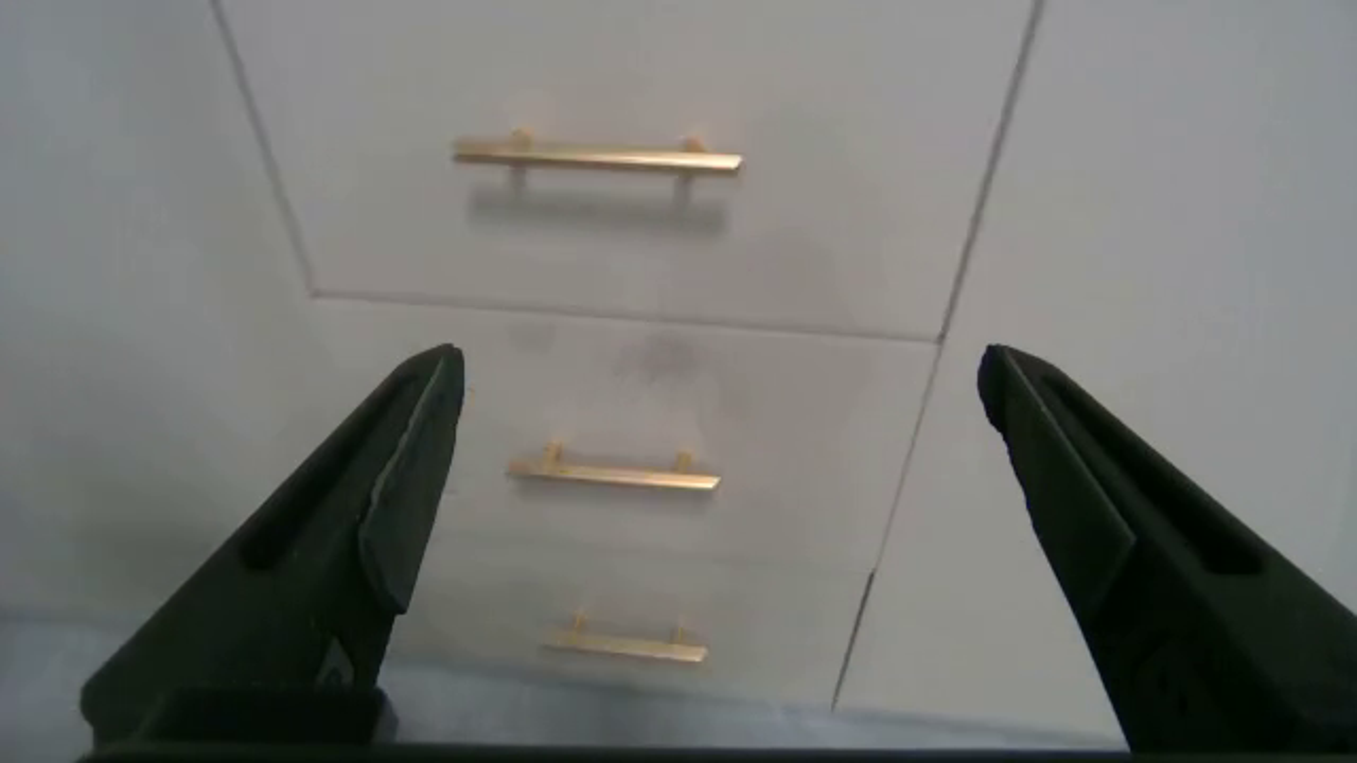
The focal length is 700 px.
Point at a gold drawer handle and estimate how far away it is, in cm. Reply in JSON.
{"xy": [516, 151], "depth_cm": 35.1}
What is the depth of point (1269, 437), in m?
0.423
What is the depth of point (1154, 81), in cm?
30.5
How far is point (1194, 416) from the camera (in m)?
0.419
